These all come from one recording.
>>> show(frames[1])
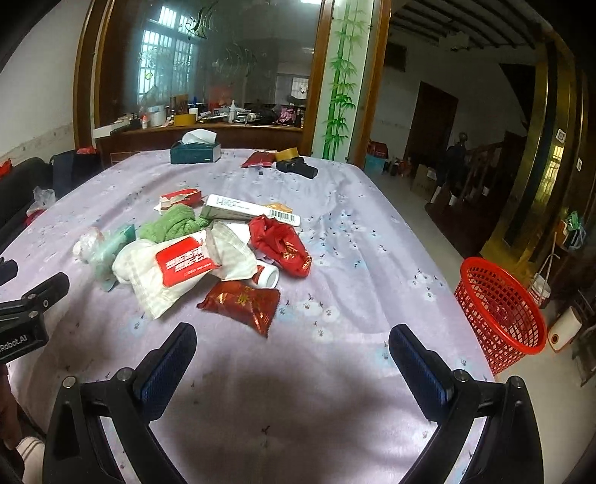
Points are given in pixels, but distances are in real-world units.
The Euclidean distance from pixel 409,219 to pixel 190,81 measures 96.8 inches.
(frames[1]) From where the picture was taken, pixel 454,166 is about 90.9 inches away.
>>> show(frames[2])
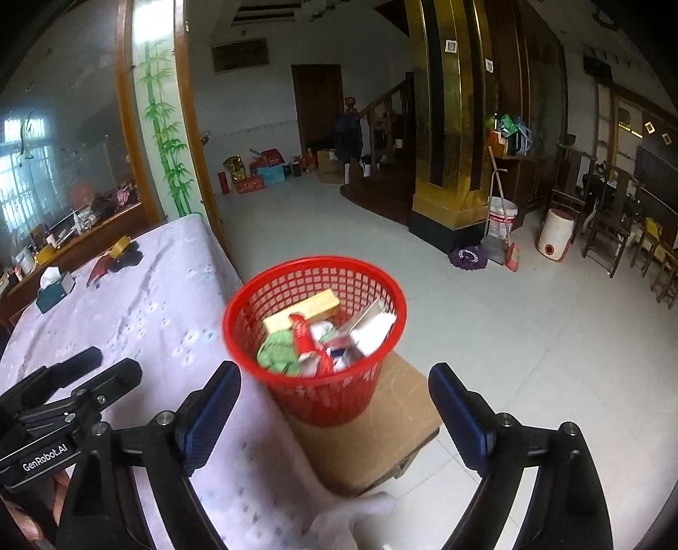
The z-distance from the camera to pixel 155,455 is 1.9 inches.
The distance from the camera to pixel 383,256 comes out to 73.5 inches.
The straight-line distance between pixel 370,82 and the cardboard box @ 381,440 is 220.6 inches.
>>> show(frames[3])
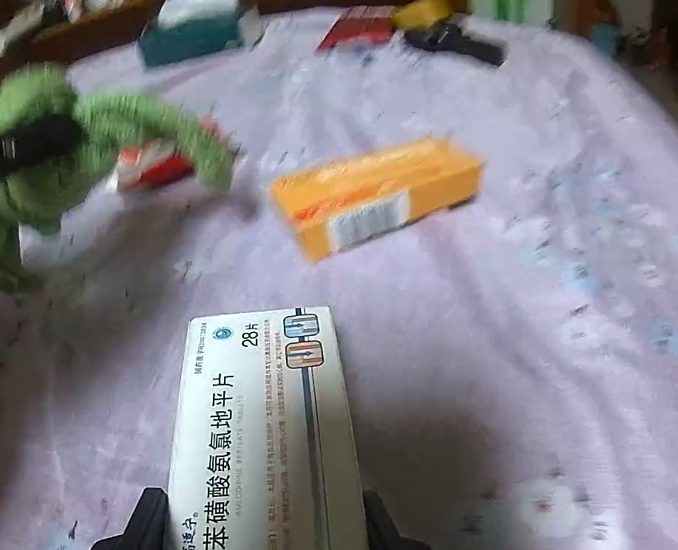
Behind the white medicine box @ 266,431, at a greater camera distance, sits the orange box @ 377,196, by 3.7 inches.
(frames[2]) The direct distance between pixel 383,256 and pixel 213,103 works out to 149.9 inches.
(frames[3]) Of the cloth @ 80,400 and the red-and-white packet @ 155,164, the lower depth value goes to the cloth.
